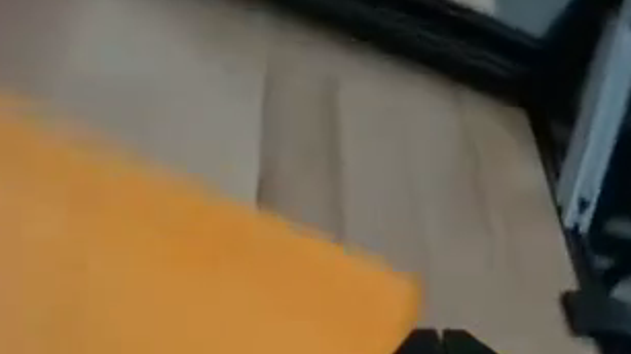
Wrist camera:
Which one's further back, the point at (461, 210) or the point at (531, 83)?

The point at (531, 83)

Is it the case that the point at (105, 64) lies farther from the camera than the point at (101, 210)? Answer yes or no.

Yes

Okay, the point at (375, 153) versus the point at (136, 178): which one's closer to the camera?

The point at (136, 178)

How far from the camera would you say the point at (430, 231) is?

13.7 in

